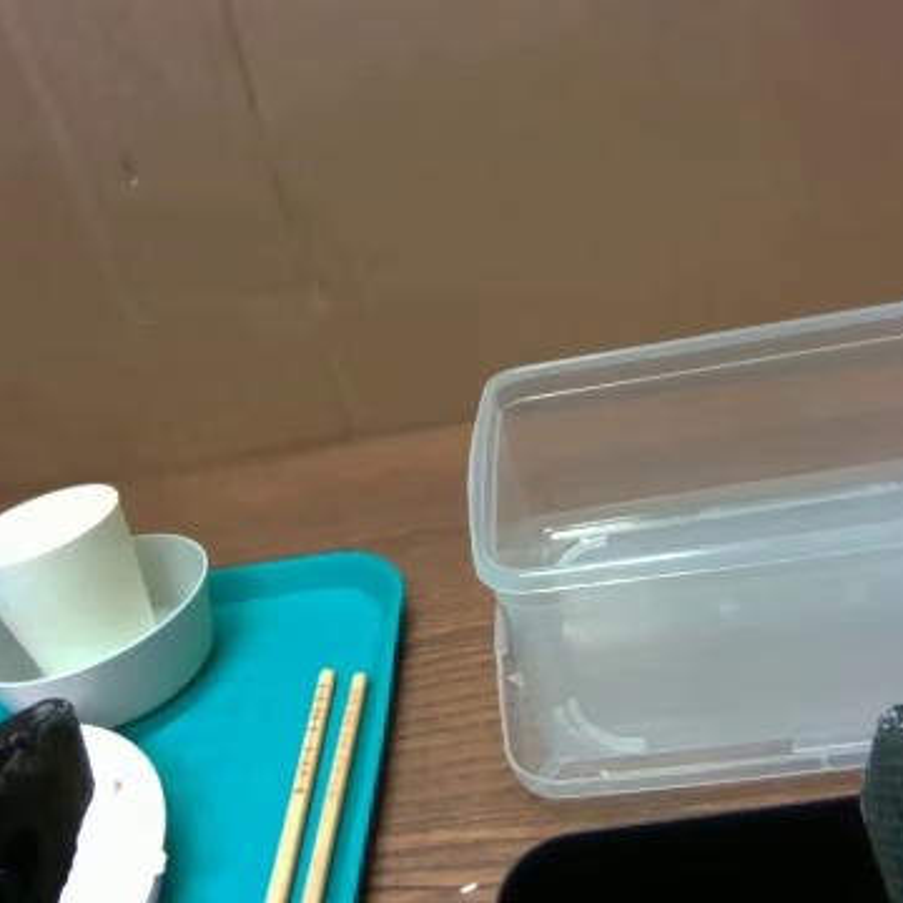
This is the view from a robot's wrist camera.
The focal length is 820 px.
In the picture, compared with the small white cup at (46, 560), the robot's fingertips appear lower.
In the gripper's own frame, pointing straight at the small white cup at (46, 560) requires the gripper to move down.
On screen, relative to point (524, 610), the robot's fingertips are lower.
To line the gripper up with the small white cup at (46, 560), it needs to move 19.5 centimetres to the left.
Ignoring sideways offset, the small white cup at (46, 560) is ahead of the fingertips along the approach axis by 24.0 centimetres.
